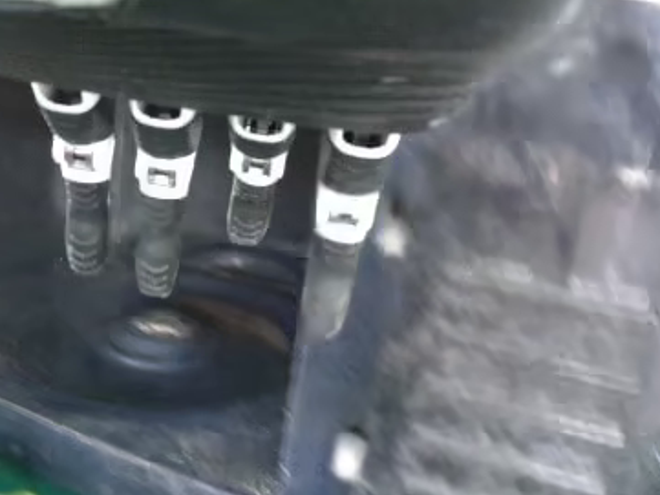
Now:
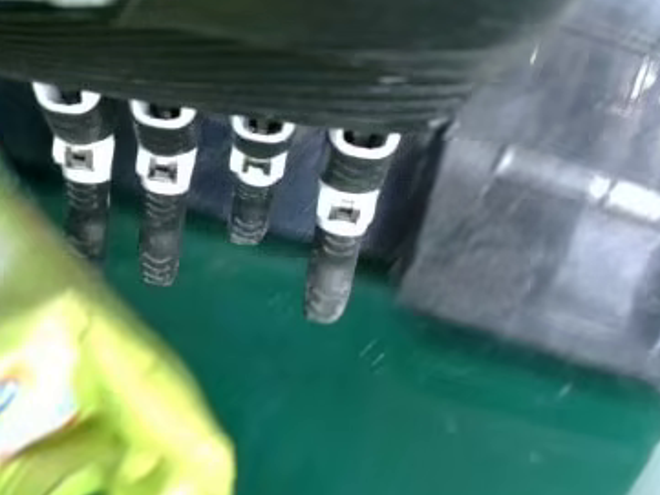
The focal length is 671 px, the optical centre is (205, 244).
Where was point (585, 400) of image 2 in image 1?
out of view
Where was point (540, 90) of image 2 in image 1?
out of view
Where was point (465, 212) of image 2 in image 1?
out of view
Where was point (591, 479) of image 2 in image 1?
out of view
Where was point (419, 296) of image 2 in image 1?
out of view
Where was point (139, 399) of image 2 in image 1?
out of view
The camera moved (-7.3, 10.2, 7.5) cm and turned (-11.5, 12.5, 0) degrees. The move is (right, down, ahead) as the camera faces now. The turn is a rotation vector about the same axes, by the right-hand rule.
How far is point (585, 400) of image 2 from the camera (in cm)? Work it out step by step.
Match in image 1: out of view, so can't triangulate
Estimated depth ≈ 19.4 cm
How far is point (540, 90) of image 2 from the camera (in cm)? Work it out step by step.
Match in image 1: out of view, so can't triangulate
Estimated depth ≈ 17.1 cm
